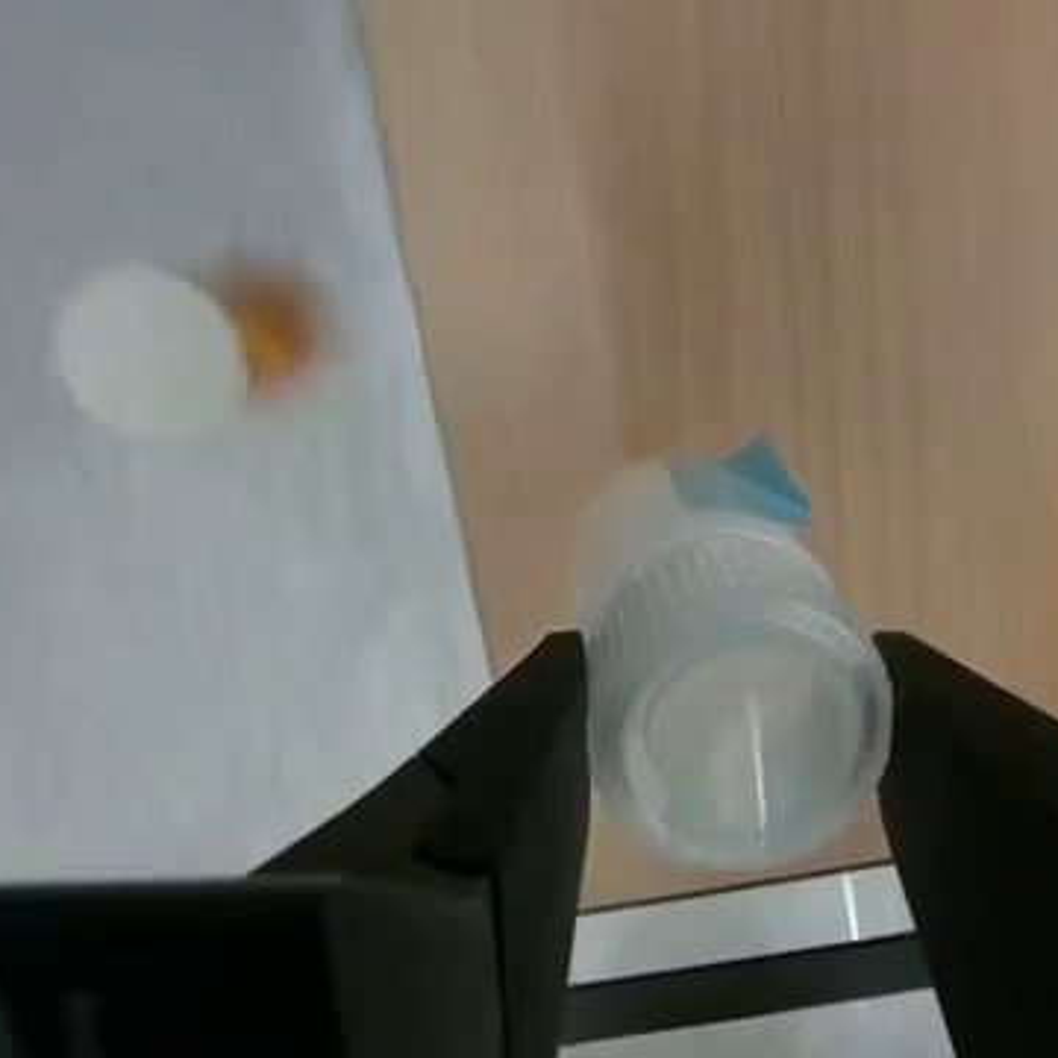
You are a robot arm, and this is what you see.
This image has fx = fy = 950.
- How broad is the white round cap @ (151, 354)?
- about 47 millimetres
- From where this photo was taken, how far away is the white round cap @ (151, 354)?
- about 242 millimetres
